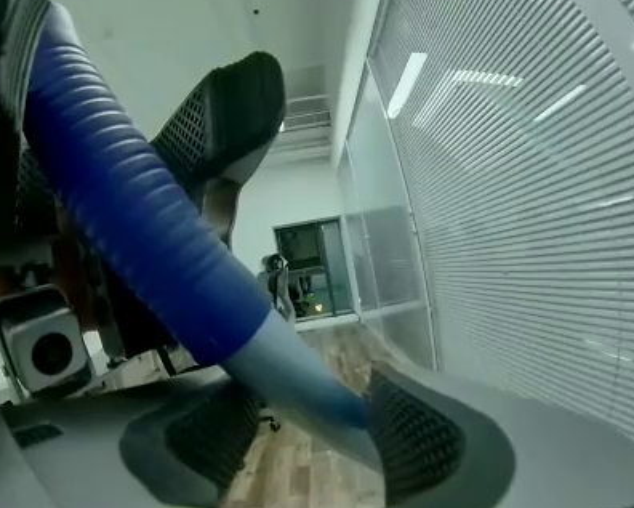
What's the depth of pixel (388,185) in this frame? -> 171.6cm
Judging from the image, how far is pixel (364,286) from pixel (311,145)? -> 242.7cm
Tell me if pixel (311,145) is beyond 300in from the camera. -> no
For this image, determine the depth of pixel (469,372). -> 100.8cm
